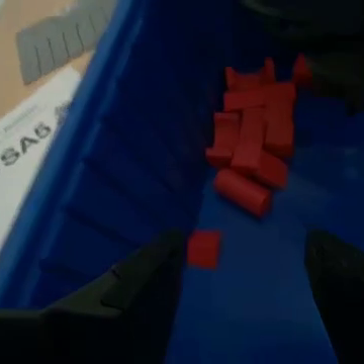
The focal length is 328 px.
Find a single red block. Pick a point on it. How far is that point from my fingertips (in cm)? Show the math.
Where the fingertips would meet: at (247, 242), depth ≈ 11.0 cm
Single red block: at (203, 249), depth ≈ 34.5 cm
Ahead = object depth - fingertip depth = 34.5 - 11.0 = 23.5 cm
Right of the fingertips ≈ -2.5 cm
Down from the fingertips ≈ 4.9 cm
Straight-line distance = √(ahead² + right² + down²) = √(23.5² + (-2.5)² + 4.9²) = 24.1 cm
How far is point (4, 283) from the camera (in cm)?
16.2
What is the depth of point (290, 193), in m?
0.358
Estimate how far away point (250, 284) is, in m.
0.325
